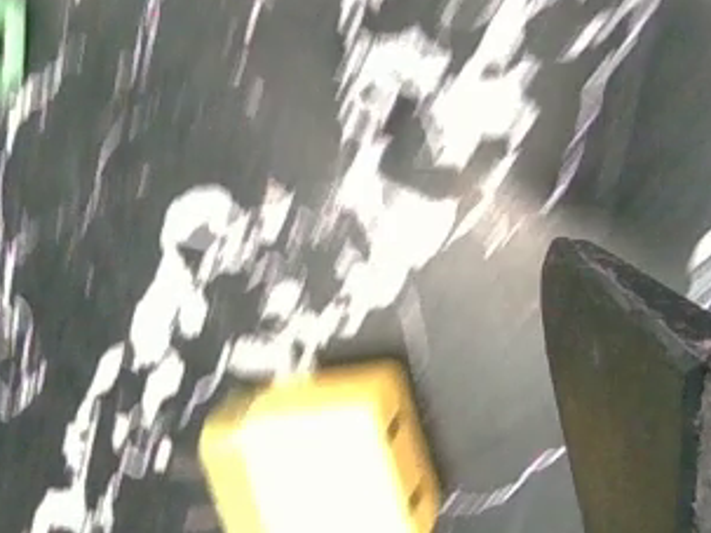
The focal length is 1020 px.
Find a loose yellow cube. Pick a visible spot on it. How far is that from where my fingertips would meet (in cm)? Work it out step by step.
Where the fingertips would meet: at (250, 260), depth: about 14.9 cm
Loose yellow cube: at (317, 470), depth: about 22.8 cm
Forward = object depth - fingertip depth = 22.8 - 14.9 = 7.9 cm
Right of the fingertips: about 1.1 cm
Down from the fingertips: about 5.7 cm
Distance = sqrt(forward^2 + right^2 + down^2) = sqrt(7.9^2 + 1.1^2 + 5.7^2) = 9.8 cm
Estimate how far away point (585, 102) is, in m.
0.217
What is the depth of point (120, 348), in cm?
27.3
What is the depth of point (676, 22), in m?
0.208
